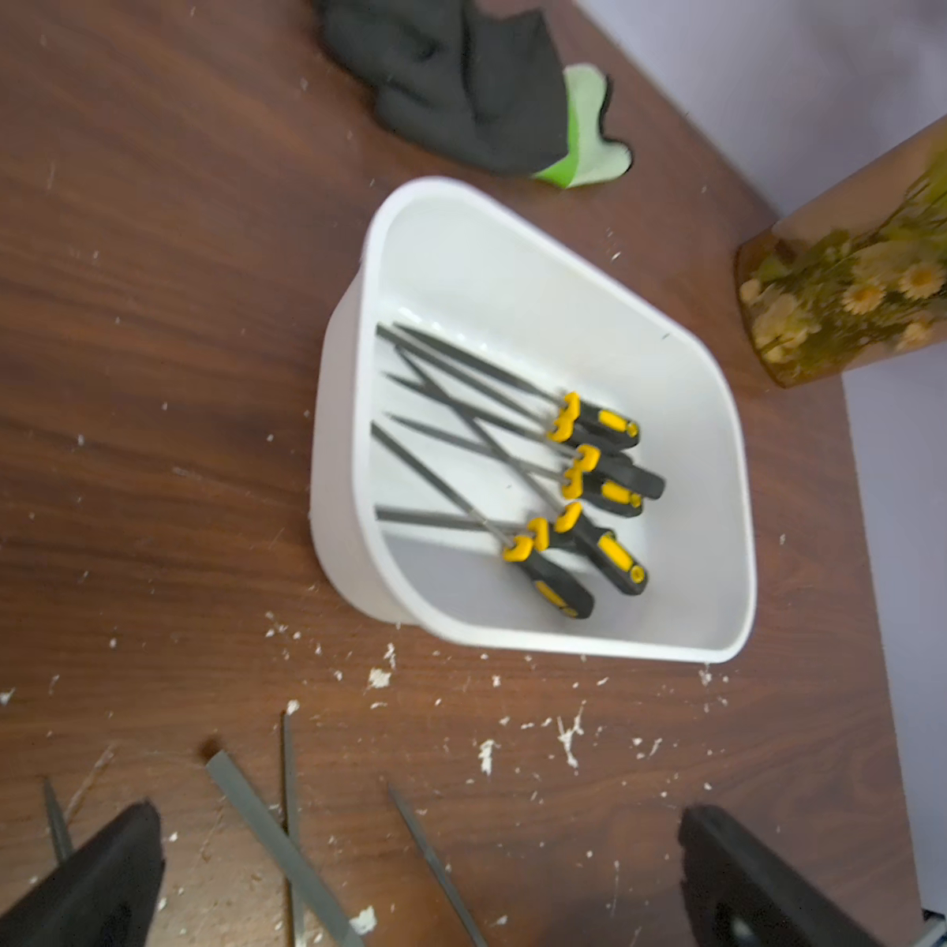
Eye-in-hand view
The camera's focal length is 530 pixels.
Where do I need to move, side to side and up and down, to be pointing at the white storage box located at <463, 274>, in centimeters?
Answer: Move 2.2 centimeters to the right and 7.0 centimeters up.
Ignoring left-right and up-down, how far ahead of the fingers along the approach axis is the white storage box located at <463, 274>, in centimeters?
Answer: 19.8 centimeters.
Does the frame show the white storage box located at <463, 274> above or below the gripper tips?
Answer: The white storage box located at <463, 274> appears above the gripper tips in the frame.
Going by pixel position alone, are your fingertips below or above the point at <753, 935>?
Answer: The fingertips appear above the point at <753, 935> in the photo.
